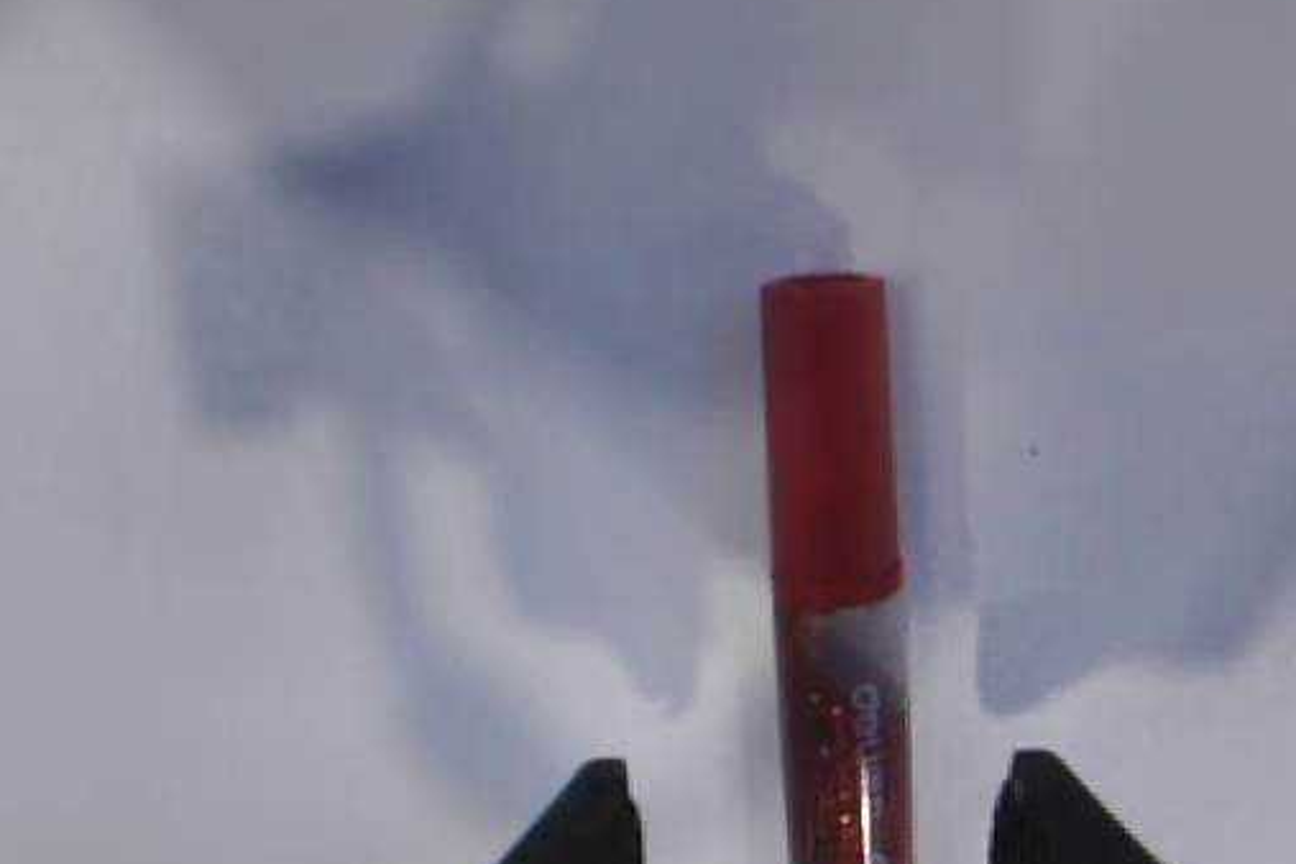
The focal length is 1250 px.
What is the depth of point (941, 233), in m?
0.129
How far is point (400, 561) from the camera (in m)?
0.147
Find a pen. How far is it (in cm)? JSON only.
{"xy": [839, 732], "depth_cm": 13.3}
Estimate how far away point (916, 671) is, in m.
0.145
